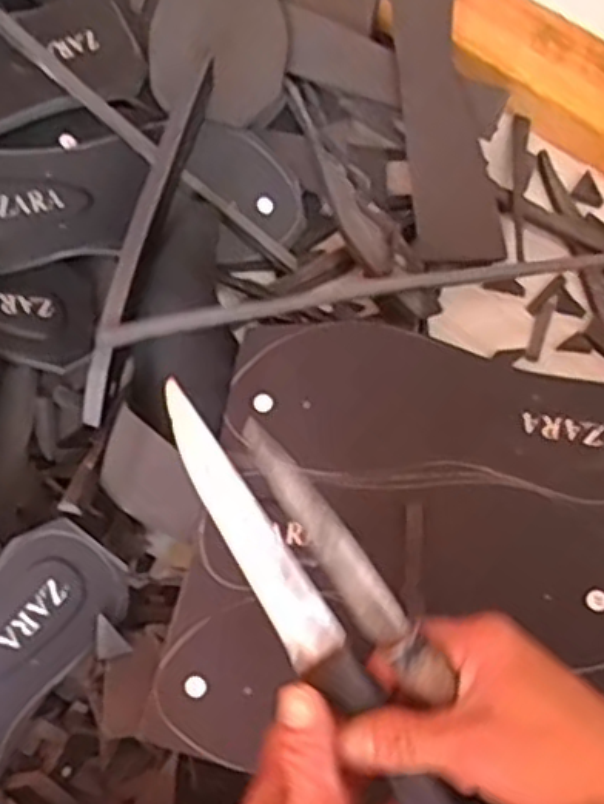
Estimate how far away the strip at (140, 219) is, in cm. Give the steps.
Endpoints: (207, 59), (84, 424)
Actual size ~ 24.3 cm
Size in the image = sqrt((207 - 84)**2 + (424 - 59)**2) = 385 px
Focal length ~ 880 px
Depth = focal length * actual size / size in the image = 880 * 24.3 / 385 = 55.5 cm
